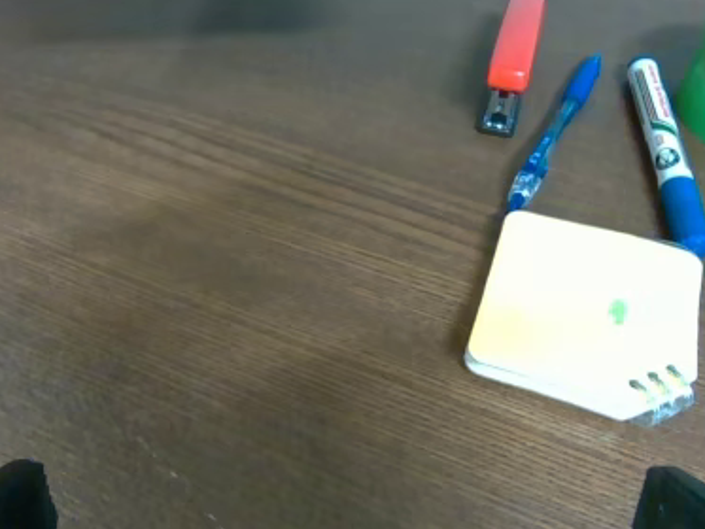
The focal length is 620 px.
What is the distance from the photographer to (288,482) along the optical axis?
20.8 centimetres

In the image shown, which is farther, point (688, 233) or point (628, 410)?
point (688, 233)

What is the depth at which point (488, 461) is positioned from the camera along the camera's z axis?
21.3 cm

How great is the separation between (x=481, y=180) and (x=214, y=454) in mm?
177

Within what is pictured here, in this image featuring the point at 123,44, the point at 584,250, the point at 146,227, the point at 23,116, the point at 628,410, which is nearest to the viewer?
the point at 628,410

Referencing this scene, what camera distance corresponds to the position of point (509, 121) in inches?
12.33

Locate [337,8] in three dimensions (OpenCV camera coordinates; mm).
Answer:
(-10, -167, 399)

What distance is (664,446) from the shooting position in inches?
8.52

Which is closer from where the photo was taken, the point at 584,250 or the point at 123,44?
the point at 584,250

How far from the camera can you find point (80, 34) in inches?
14.94

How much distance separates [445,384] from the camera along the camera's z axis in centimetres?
23.1

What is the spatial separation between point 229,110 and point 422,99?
106mm

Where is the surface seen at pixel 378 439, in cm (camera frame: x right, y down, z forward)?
(0.9, 6.2, 21.8)

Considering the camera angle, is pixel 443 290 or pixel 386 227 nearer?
pixel 443 290

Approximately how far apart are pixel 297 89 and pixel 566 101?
14.6 cm

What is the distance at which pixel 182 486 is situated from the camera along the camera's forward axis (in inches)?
8.13

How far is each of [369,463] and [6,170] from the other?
231mm

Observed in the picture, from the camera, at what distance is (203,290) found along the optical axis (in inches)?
10.16

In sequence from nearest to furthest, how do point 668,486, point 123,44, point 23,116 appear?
point 668,486 → point 23,116 → point 123,44

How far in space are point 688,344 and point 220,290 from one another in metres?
0.183

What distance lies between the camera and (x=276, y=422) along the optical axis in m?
0.221

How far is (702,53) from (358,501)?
0.912ft

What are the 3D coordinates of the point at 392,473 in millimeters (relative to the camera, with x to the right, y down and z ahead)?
(14, 72, 210)
